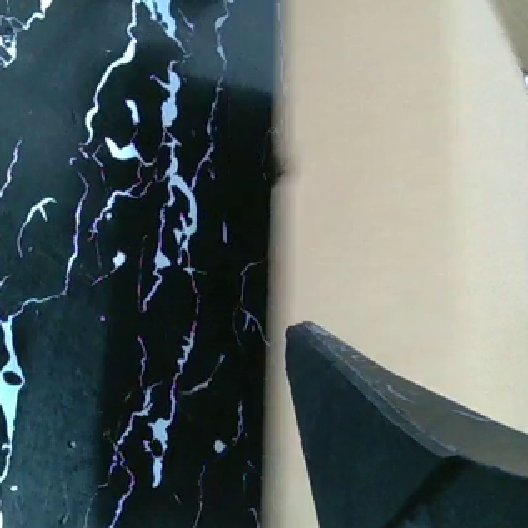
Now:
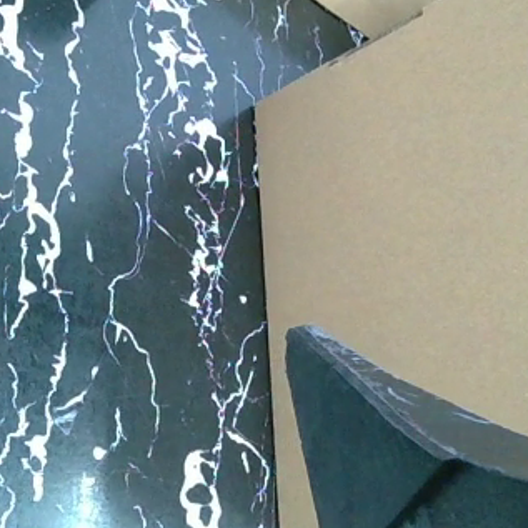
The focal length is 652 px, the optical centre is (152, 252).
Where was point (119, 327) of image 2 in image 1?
[247, 315]
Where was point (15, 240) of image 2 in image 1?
[154, 211]
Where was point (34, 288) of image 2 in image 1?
[168, 263]
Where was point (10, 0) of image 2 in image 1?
out of view
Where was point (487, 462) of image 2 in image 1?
on the gripper
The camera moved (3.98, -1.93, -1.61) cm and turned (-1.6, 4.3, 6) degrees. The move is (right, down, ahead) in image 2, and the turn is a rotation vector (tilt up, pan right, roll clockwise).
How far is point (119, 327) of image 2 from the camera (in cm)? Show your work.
In image 1: (247, 315)
Lens distortion: small
Without the rotation = (247, 315) rotated by (1.6, -4.3, -6) degrees = (202, 289)
Parallax in x = 202 − 119 = 83 px
Pixels from centre = 202 − 152 = 50 px
Depth = (focal length × move right − pixels from centre × move ahead) ÷ parallax = (652 × 3.98 − 50 × (-1.61)) ÷ 83 = (2594.96 − (-80.5)) ÷ 83 = 2675.46 ÷ 83 = 32.2 cm
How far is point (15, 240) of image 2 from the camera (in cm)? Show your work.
In image 1: (154, 211)
Lens distortion: small
Without the rotation = (154, 211) rotated by (1.6, -4.3, -6) degrees = (100, 195)
Parallax in x = 100 − 15 = 85 px
Pixels from centre = 100 − 152 = -52 px
Depth = (focal length × move right − pixels from centre × move ahead) ÷ parallax = (652 × 3.98 − (-52) × (-1.61)) ÷ 85 = (2594.96 − 83.72) ÷ 85 = 2511.24 ÷ 85 = 29.5 cm
